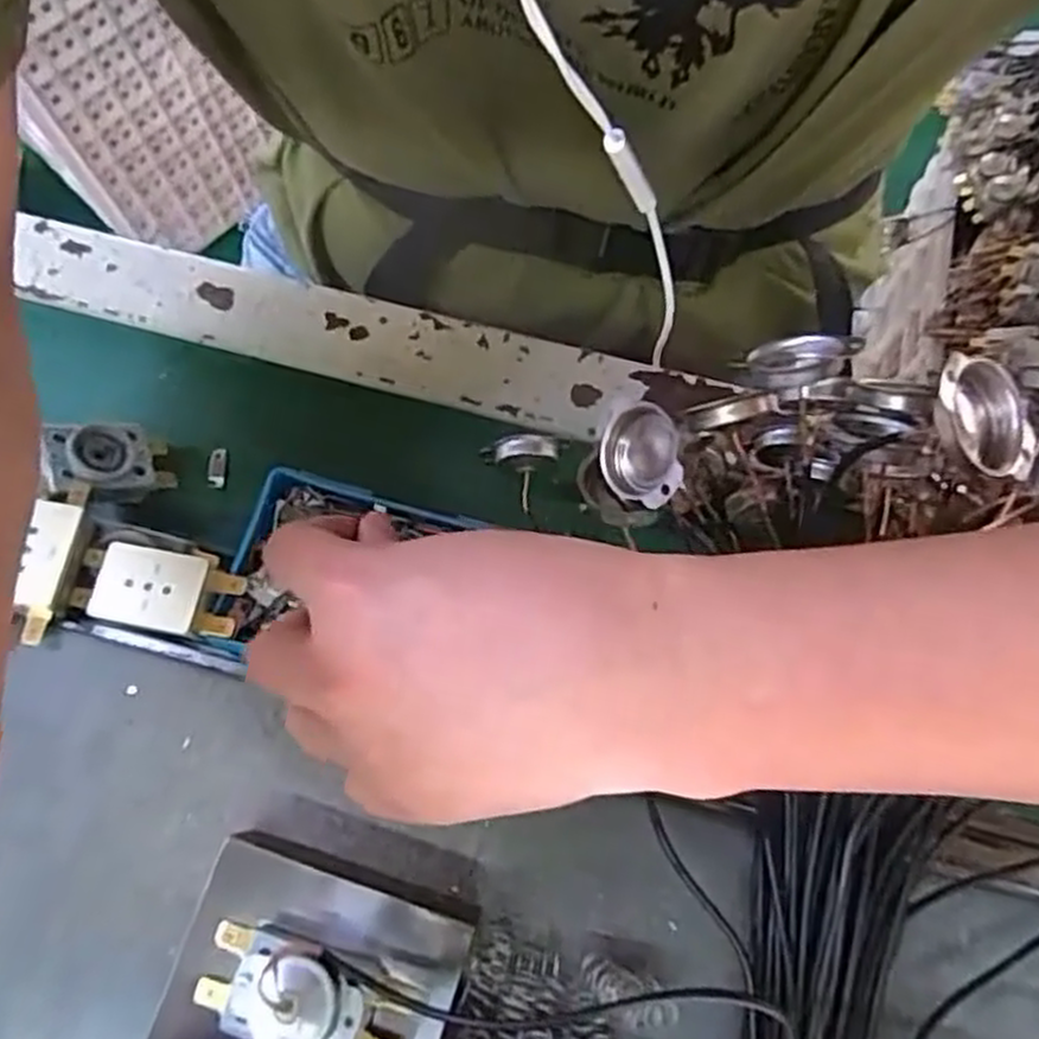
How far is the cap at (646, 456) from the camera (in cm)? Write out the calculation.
Endpoints: (643, 402), (643, 509)
True size ≈ 3.1 cm
Apparent size = 509 - 402 = 107 px
Focal length ≈ 860 px
Depth = focal length · true size / apparent size = 860 · 3.1 / 107 = 24.9 cm
